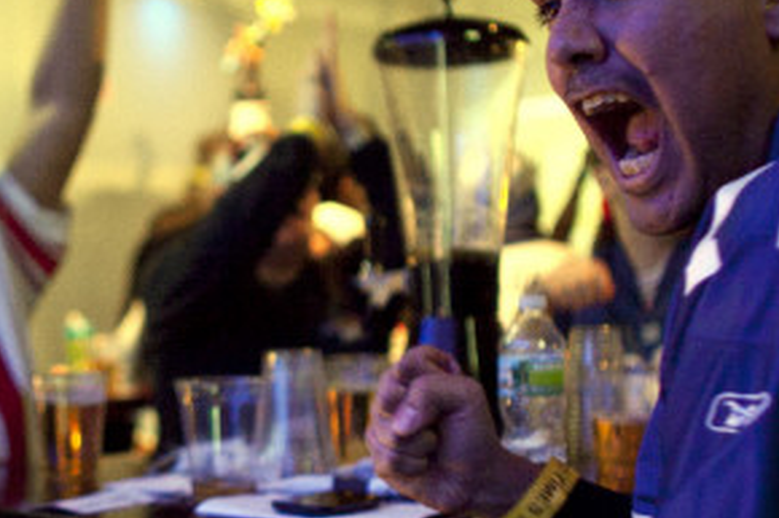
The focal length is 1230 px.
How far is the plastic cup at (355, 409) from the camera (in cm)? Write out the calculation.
Edges: (355, 354), (355, 462)
True span ~ 15.7 cm
Span in pixels = 462 - 354 = 108 px
Depth = focal length * true span / span in pixels = 1230 * 15.7 / 108 = 178.8 cm
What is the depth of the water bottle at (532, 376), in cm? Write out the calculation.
Edges: (532, 287), (532, 461)
True span ~ 21.0 cm
Span in pixels = 461 - 287 = 174 px
Depth = focal length * true span / span in pixels = 1230 * 21.0 / 174 = 148.4 cm
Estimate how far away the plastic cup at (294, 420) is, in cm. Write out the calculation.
Edges: (291, 348), (303, 475)
True span ~ 16.9 cm
Span in pixels = sqrt((303 - 291)**2 + (475 - 348)**2) = 128 px
Depth = focal length * true span / span in pixels = 1230 * 16.9 / 128 = 162.4 cm
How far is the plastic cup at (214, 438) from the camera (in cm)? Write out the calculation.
Edges: (220, 377), (220, 495)
True span ~ 15.8 cm
Span in pixels = 495 - 377 = 118 px
Depth = focal length * true span / span in pixels = 1230 * 15.8 / 118 = 164.7 cm
